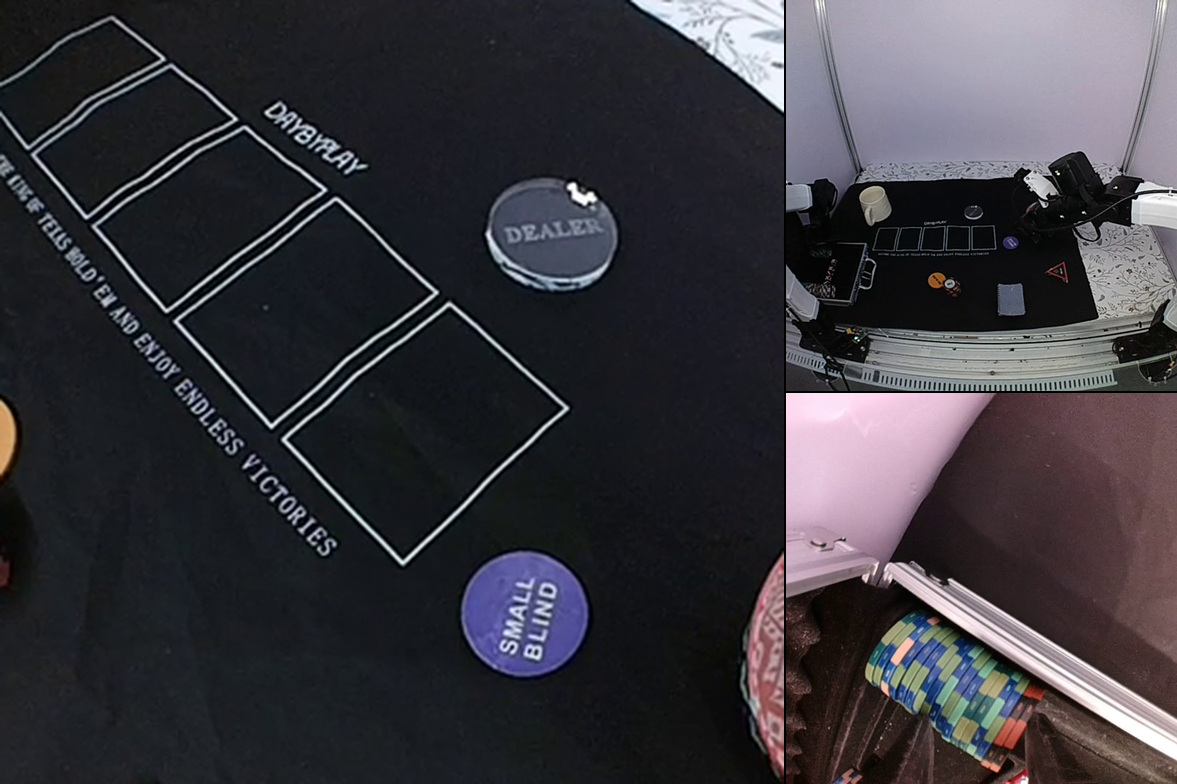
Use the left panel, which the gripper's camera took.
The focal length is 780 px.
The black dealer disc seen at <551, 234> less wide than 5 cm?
no
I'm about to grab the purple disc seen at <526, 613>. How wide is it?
~4.7 cm
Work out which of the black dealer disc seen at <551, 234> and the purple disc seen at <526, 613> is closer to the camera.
the purple disc
